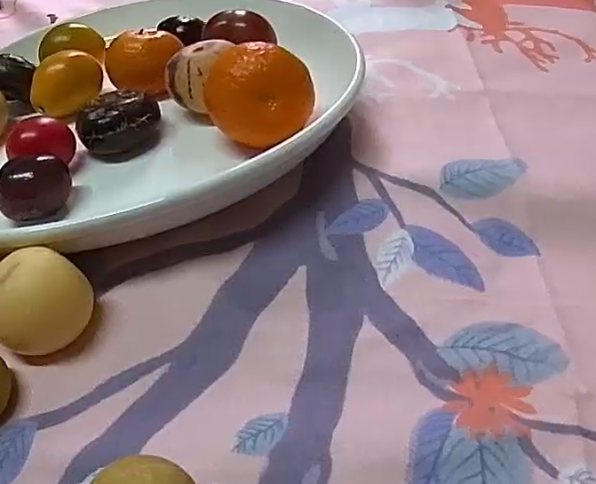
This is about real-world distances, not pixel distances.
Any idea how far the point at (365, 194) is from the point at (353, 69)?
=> roughly 6.3 centimeters
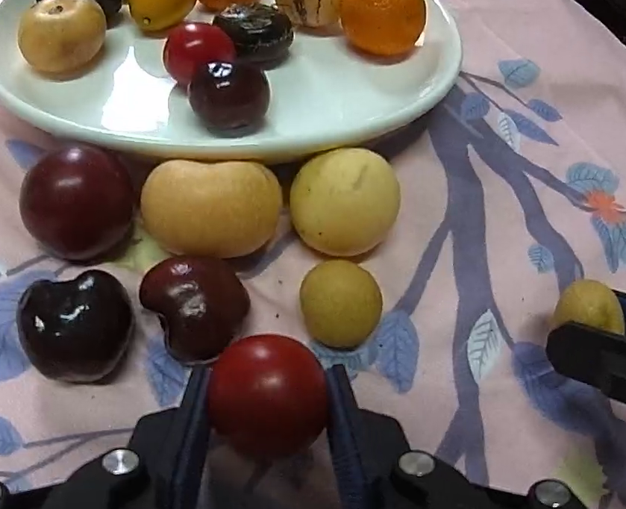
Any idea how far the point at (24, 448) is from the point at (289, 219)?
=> roughly 12.3 centimeters
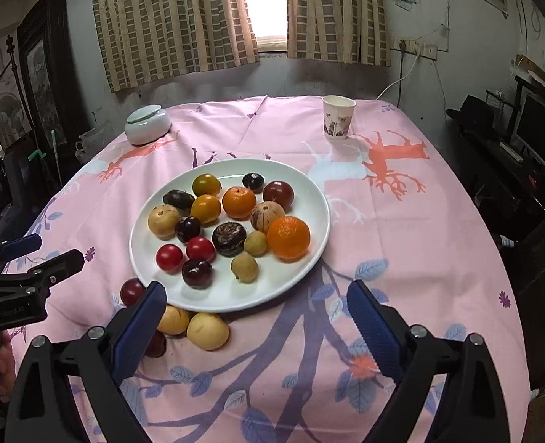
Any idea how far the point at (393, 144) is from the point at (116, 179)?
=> roughly 60.4 centimeters
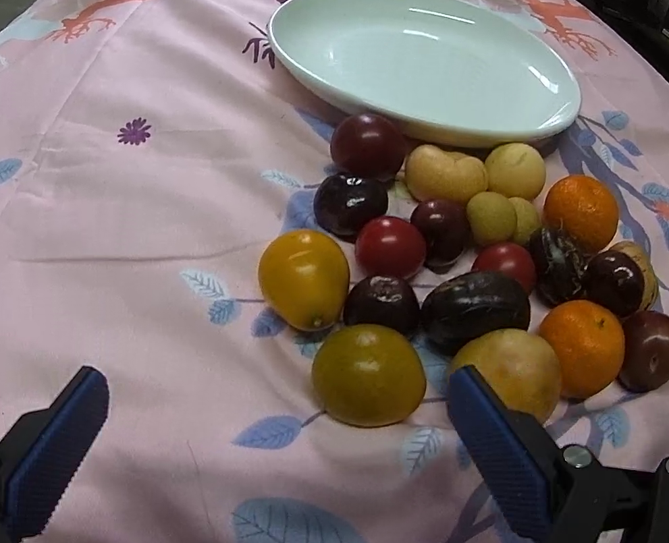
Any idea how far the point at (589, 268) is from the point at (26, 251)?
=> roughly 29.6 centimeters
